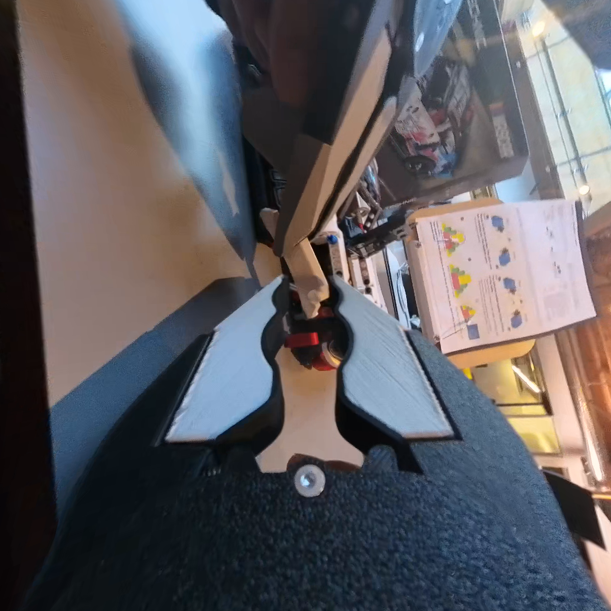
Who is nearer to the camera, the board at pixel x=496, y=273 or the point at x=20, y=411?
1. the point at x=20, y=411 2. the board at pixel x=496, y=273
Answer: 1
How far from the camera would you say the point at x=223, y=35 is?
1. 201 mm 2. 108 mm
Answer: 1
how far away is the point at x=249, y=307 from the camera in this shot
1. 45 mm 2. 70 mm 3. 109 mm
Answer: 3
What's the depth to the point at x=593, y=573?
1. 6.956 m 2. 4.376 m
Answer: 2
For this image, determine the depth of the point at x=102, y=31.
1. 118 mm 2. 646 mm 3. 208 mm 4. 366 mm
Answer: 1
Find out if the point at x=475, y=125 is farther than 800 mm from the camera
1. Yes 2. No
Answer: 2
